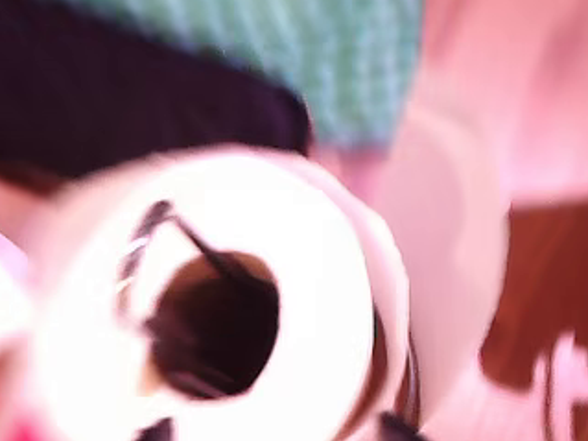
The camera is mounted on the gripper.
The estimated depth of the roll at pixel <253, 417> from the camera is 23.0 centimetres.
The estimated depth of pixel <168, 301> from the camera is 24.4 centimetres.
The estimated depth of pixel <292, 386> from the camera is 23.1 centimetres.
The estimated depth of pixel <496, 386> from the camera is 43.0 centimetres.
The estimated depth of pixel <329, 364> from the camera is 23.1 centimetres.
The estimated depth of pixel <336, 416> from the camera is 22.8 centimetres.
